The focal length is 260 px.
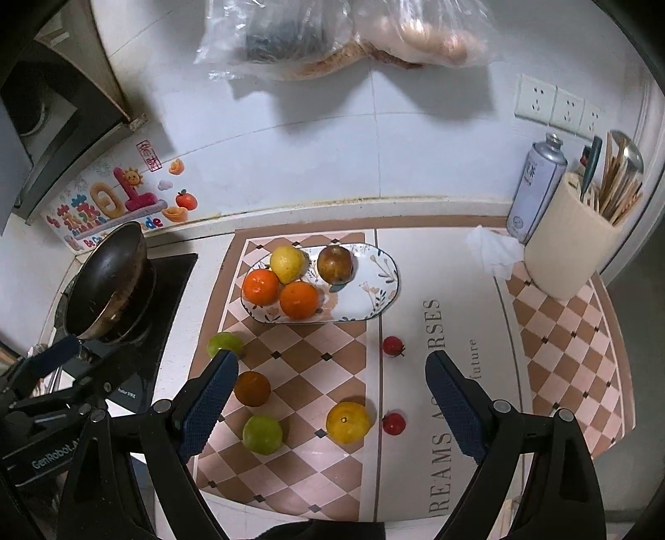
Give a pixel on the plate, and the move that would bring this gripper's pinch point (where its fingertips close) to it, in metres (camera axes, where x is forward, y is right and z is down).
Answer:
[376,301], offset (0.280, 0.072, -0.005)

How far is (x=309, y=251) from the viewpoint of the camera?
475mm

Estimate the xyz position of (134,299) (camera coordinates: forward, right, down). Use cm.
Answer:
(39.5, -38.4, 3.3)

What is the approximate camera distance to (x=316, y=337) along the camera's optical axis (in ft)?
1.315

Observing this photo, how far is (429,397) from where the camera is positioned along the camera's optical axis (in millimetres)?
319

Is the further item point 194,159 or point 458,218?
point 458,218

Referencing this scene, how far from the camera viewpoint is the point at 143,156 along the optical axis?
1.301ft

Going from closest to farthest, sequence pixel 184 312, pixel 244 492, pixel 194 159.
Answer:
pixel 244 492, pixel 194 159, pixel 184 312

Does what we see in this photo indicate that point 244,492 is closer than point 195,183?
Yes

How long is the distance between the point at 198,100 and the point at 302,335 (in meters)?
0.449

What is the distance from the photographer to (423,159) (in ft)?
1.363

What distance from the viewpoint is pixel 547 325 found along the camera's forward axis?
332mm

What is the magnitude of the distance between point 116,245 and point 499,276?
2.826ft

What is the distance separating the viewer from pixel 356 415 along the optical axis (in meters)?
0.278

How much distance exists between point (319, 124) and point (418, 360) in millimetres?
411

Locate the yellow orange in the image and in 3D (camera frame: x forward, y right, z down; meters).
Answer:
(348,422), at (0.272, 0.020, 0.165)

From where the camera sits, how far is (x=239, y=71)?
0.259 meters

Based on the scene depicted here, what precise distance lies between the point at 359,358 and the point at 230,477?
0.919 feet

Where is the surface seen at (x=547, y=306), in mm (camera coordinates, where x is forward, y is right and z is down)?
(349, 402, 45)
